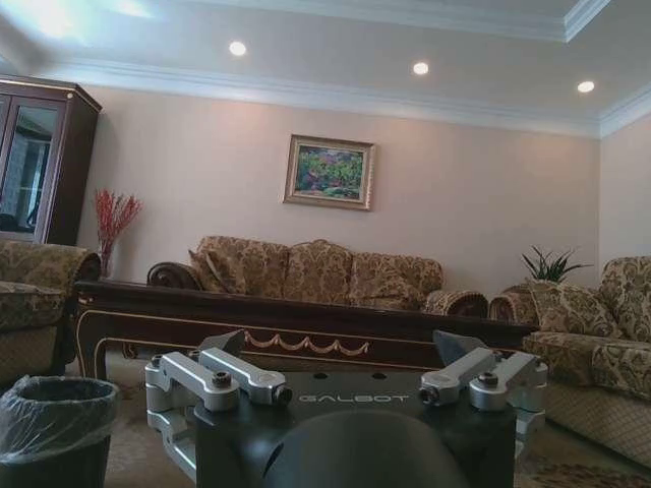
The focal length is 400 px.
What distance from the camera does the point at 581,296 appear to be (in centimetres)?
227.2

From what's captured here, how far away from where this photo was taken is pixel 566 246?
3713 millimetres

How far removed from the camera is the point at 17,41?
348.5cm

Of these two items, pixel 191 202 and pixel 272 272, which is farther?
pixel 191 202

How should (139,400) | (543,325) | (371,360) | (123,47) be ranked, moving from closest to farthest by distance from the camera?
1. (371,360)
2. (139,400)
3. (543,325)
4. (123,47)

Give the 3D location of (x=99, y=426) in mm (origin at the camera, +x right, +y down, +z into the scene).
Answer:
(-498, 403, 885)

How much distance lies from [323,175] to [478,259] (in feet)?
5.34

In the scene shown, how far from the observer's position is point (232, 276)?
2799 millimetres

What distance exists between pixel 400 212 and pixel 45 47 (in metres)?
3.57

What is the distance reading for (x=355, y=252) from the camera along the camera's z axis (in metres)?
3.42

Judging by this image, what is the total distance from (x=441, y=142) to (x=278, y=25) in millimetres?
1821

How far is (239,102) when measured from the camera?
3775 millimetres

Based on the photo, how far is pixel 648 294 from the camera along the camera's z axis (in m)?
2.15

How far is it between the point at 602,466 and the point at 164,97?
13.401 feet

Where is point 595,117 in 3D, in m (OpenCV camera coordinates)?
(2.694, -1.279, 3.859)

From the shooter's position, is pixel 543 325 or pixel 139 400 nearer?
pixel 139 400

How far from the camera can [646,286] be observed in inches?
85.95
